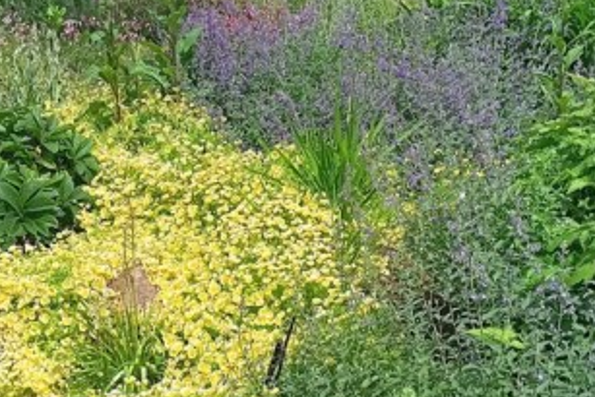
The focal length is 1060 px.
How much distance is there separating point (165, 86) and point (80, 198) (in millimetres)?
1647

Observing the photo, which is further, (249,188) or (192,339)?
(249,188)

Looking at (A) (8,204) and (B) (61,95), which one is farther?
(B) (61,95)

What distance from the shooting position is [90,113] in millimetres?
6285

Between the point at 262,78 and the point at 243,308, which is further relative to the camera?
the point at 262,78

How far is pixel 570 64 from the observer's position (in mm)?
5915

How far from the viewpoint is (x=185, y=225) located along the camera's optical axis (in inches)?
189

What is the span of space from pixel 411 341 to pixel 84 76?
4.34 m

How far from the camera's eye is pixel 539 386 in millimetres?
2782

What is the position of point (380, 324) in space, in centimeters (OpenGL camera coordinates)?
(27, -42, -350)

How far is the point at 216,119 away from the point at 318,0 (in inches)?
76.2

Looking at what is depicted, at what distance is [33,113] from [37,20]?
255 centimetres

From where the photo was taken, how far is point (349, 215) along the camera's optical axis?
4542mm

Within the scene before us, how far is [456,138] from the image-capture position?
16.5 ft

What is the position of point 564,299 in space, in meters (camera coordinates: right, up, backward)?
(0.74, -0.28, -2.95)

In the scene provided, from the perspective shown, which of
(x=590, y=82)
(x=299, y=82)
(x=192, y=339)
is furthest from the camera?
(x=299, y=82)

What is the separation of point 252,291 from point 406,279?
0.65 meters

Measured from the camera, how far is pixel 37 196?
16.0 ft

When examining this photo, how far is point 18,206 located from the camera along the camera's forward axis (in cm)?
483

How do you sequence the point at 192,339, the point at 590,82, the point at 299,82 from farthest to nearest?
the point at 299,82 > the point at 590,82 > the point at 192,339

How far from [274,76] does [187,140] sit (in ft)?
2.36

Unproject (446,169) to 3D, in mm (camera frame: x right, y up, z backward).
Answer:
(631, 122, -4525)

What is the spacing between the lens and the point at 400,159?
16.5 ft
